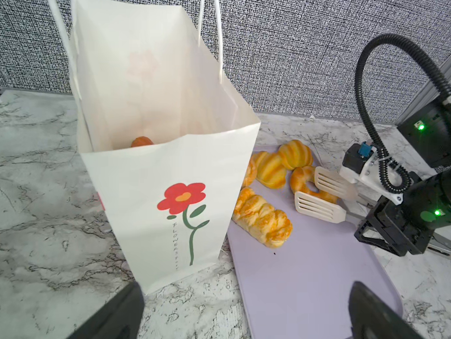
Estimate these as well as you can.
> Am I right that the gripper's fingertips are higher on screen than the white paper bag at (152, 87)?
No
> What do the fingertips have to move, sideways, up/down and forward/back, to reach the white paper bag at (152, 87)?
125 mm to the left / 42 mm up / 261 mm forward
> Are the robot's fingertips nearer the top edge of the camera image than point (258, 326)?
Yes
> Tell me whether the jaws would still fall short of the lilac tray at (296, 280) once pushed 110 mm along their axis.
Yes
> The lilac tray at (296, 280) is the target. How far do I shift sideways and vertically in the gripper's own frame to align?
89 mm to the right / 224 mm down
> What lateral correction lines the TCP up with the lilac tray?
89 mm to the right
